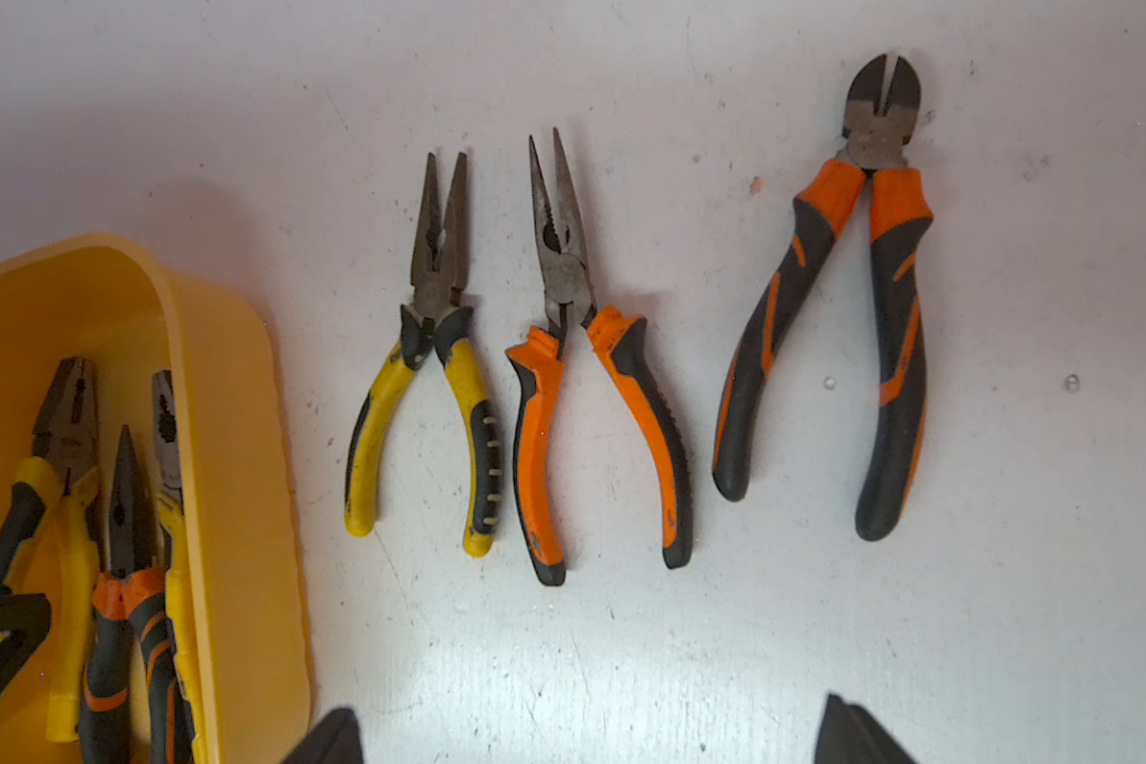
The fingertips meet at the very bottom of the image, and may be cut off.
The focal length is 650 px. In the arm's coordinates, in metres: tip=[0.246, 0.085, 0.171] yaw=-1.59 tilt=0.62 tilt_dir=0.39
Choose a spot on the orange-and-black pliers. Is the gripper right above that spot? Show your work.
Orange-and-black pliers: pixel (616, 333)
Going straight down, the gripper lands at: (724, 557)
Offset right in the picture ≈ -0.039 m
Offset up in the picture ≈ 0.080 m
Picture right, in the arm's axes = (cos(yaw), sin(yaw)) = (cos(-1.59), sin(-1.59)) = (-0.019, -1.000)
Picture up, in the arm's axes = (-sin(yaw), cos(yaw)) = (1.000, -0.019)
Move = offset right × picture right + offset up × picture up = -0.039 × (-0.019, -1.000) + 0.080 × (1.000, -0.019) = (0.081, 0.037) m
Goal = tip + move = (0.246, 0.085) + (0.081, 0.037) = (0.327, 0.122) m
Length of the move = √(0.081² + 0.037²) = 0.089 m
Lined up (within 0.02 m)? 0.089 ≥ 0.02, so no
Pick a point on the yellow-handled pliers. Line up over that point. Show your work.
Yellow-handled pliers: pixel (436, 325)
Going straight down, the gripper lands at: (724, 557)
Offset right in the picture ≈ -0.123 m
Offset up in the picture ≈ 0.088 m
Picture right, in the arm's axes = (cos(yaw), sin(yaw)) = (cos(-1.59), sin(-1.59)) = (-0.019, -1.000)
Picture up, in the arm's axes = (-sin(yaw), cos(yaw)) = (1.000, -0.019)
Move = offset right × picture right + offset up × picture up = -0.123 × (-0.019, -1.000) + 0.088 × (1.000, -0.019) = (0.090, 0.121) m
Goal = tip + move = (0.246, 0.085) + (0.090, 0.121) = (0.336, 0.206) m
Length of the move = √(0.090² + 0.121²) = 0.151 m
Lined up before the move (within 0.02 m)? 0.151 ≥ 0.02, so no
